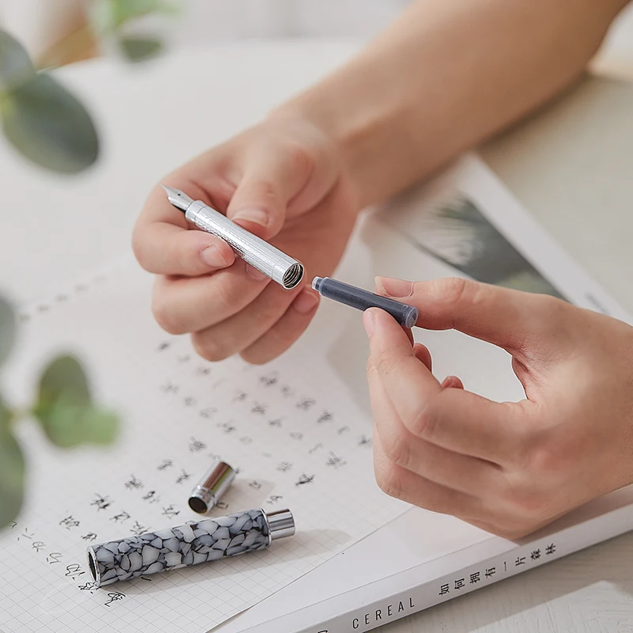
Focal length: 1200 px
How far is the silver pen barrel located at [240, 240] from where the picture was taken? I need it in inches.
~16.4 inches
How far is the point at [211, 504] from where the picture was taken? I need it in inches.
~16.1 inches
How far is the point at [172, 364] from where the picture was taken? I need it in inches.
~18.9 inches
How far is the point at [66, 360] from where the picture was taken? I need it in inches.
~8.4 inches
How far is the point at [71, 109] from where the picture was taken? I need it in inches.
~8.2 inches
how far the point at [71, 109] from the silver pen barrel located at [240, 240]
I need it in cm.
~21.0 centimetres
